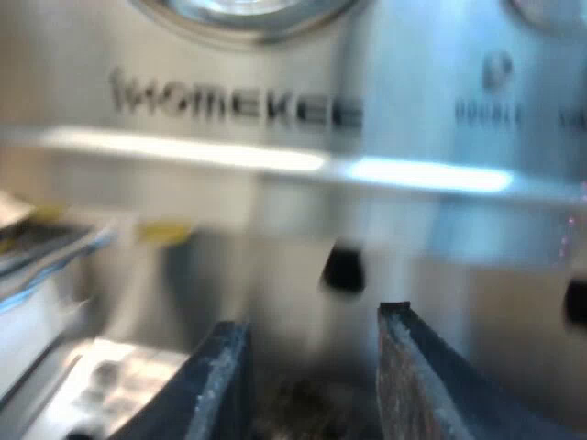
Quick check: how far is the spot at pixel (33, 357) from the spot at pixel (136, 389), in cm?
Close to 6.1 cm.
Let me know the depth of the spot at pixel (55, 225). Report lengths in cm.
The spot at pixel (55, 225) sits about 28.8 cm away.
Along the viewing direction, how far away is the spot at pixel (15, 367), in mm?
It's 301 mm away.
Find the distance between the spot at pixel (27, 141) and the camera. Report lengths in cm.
It's 24.6 cm away.
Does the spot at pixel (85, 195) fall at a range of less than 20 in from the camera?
Yes.
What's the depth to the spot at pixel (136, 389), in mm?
I'd estimate 295 mm.
